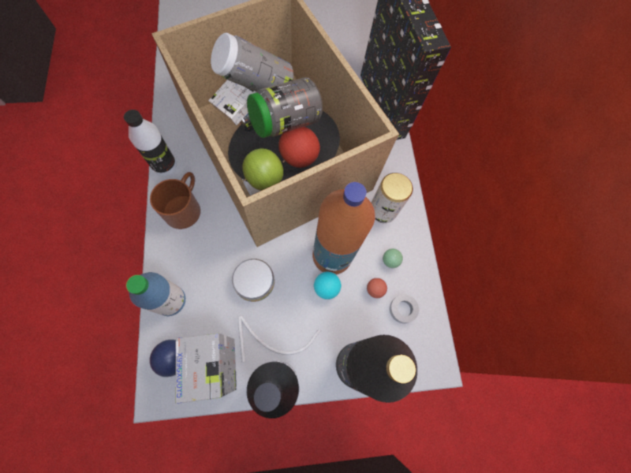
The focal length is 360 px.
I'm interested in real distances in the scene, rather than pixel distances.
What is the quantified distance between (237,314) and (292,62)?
62.8cm

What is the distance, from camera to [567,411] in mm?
1406

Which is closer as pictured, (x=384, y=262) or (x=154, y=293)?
(x=154, y=293)

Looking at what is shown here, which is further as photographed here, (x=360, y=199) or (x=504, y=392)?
(x=504, y=392)

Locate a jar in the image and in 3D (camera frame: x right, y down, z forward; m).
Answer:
[248,64], at (-0.120, -0.311, 0.647)

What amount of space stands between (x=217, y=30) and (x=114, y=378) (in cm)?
127.3

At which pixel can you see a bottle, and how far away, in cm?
(342, 228), 53.2 cm

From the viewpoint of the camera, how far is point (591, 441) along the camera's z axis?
137.6 cm

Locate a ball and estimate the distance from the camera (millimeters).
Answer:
(164,359), 632 millimeters

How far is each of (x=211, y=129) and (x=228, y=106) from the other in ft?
0.482

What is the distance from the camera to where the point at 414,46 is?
652 millimetres

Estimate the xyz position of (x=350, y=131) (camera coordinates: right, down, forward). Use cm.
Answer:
(7.6, -22.9, 77.8)

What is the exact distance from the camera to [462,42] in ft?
3.411

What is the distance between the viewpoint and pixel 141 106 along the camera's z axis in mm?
1755

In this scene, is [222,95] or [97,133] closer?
[222,95]

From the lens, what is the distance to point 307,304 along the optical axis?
0.743 m

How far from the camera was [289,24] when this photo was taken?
2.623 ft

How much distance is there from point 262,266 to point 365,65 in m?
0.566

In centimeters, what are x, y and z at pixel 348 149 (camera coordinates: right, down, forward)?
(7.6, -20.3, 83.3)

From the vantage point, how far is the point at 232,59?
628mm
